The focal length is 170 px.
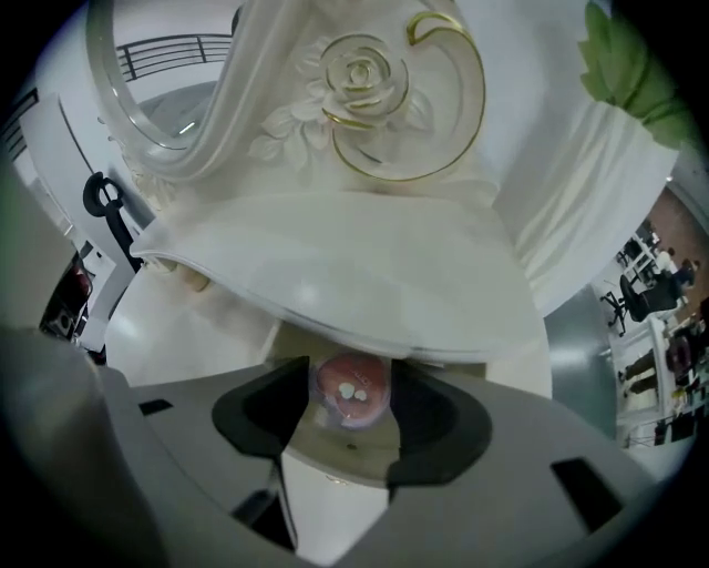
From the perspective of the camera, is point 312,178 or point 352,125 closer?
point 352,125

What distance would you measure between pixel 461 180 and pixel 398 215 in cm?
6.3

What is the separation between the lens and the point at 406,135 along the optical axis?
98 mm

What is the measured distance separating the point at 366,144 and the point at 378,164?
1.9 cm

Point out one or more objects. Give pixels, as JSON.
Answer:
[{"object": "open drawer", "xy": [332, 456]}, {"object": "round pink makeup compact", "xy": [352, 388]}]

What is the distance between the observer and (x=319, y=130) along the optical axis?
0.112 m

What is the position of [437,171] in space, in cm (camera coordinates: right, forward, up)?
(6.7, 11.4, 8.9)

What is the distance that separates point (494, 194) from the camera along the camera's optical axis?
11.2 centimetres

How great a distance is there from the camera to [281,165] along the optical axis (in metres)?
0.151

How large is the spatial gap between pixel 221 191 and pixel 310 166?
0.542ft

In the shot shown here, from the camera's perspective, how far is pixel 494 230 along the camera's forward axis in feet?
0.382

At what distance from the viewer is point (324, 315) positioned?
0.306ft

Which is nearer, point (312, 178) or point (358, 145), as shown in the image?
point (358, 145)

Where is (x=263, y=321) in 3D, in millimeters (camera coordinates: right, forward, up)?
(-112, 188, -50)

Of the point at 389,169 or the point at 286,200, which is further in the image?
the point at 286,200

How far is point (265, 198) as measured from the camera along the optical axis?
0.186 m

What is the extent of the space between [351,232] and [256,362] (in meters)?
0.175

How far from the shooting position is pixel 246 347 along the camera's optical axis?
0.173 m
